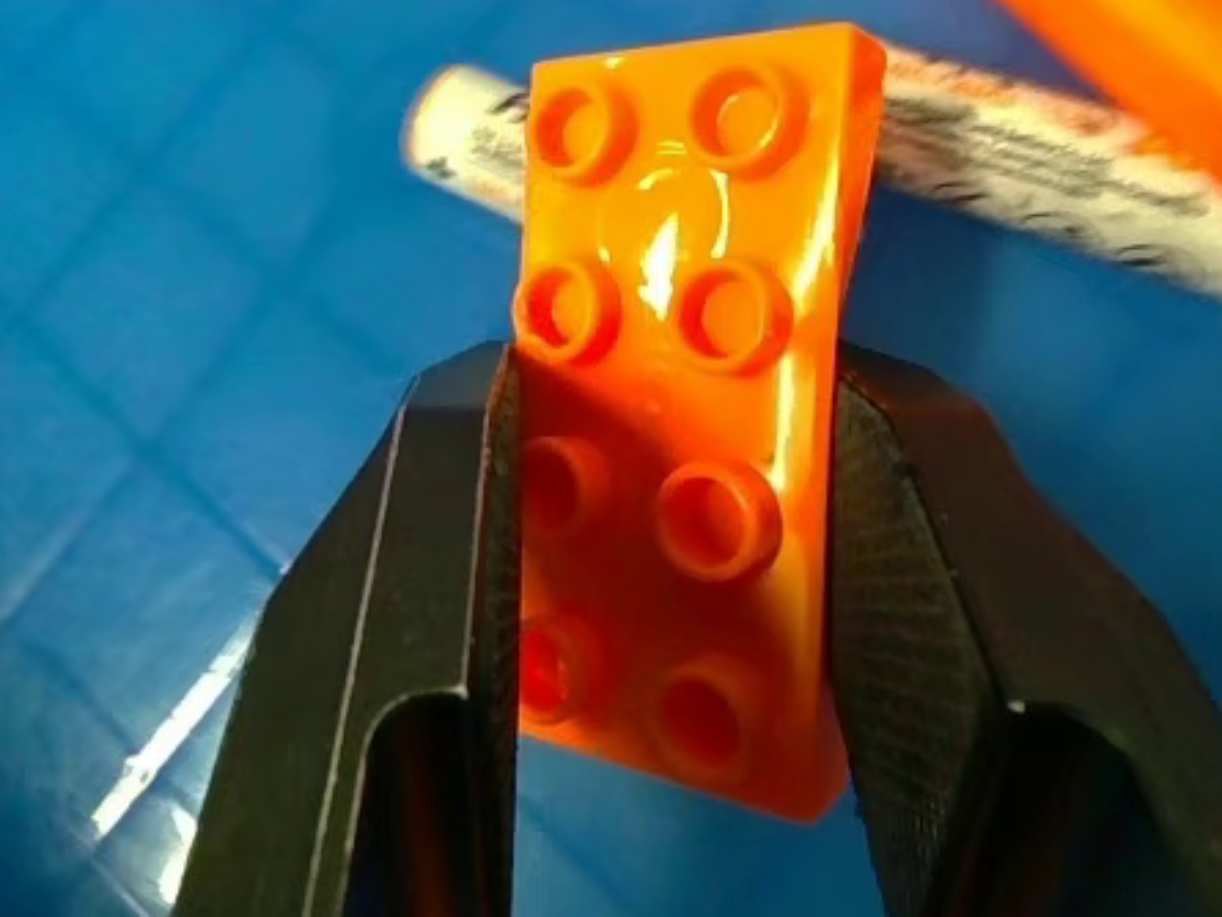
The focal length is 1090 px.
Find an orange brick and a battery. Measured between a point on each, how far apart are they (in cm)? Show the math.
Orange brick: pixel (701, 168), depth ~ 9.0 cm
Battery: pixel (1022, 155), depth ~ 10.2 cm
Difference across the image ~ 3.3 cm
Depth difference = 10.2 - 9.0 = 1.2 cm
Distance = sqrt(difference across the image**2 + depth difference**2) = sqrt(3.3**2 + 1.2**2) = 3.5 cm
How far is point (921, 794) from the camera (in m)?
0.064
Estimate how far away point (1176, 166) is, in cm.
9.9
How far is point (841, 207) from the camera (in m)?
0.085
